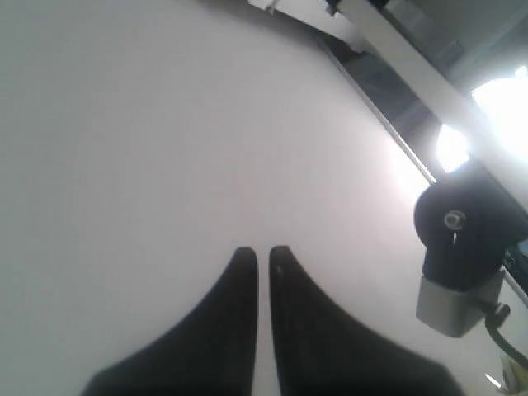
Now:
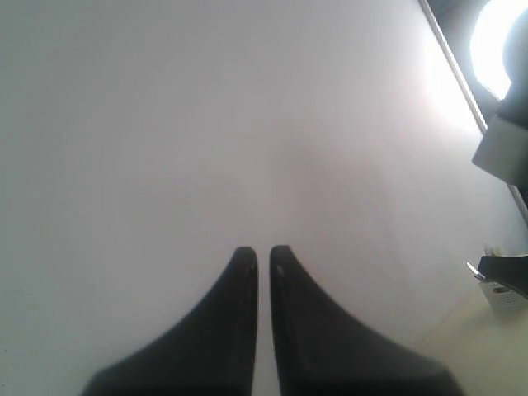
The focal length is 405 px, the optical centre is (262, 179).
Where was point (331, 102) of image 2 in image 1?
[316, 227]
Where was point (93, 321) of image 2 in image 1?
out of view
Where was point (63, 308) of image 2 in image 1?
out of view
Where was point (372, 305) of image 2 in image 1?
out of view
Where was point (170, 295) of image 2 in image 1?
out of view
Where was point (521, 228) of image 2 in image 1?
out of view
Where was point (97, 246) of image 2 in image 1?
out of view
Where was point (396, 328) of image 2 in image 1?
out of view
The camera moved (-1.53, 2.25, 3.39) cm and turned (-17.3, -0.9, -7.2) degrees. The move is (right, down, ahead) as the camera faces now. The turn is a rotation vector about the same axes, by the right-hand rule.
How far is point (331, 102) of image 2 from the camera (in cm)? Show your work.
In image 1: (316, 227)
Lens distortion: small
With the camera's turn undone = (316, 227) rotated by (17.3, 0.9, 7.2) degrees = (324, 111)
Shift in y = 111 − 102 = 9 px, too small to triangulate
Estimated depth ≈ 134.0 cm
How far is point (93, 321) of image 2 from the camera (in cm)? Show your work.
In image 1: out of view, so can't triangulate
Estimated depth ≈ 69.1 cm
